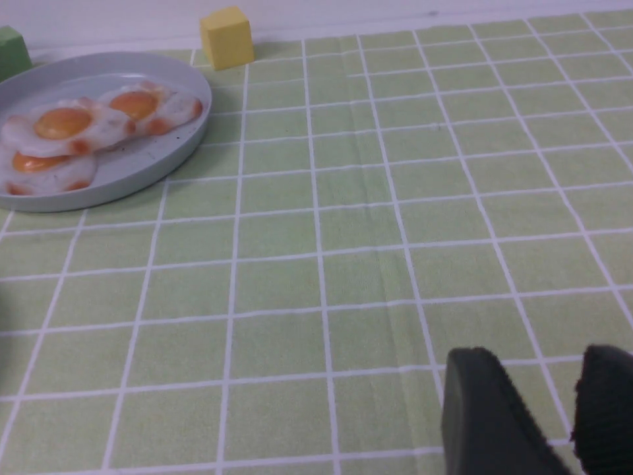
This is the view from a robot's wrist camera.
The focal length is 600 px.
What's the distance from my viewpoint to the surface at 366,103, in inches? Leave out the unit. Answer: 17.5
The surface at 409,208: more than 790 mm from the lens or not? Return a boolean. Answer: false
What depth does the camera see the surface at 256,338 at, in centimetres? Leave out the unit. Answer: 28.9
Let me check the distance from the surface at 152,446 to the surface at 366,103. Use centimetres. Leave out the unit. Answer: 29.0
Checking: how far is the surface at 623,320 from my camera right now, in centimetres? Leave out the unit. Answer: 28.6
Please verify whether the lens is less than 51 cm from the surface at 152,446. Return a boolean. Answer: true
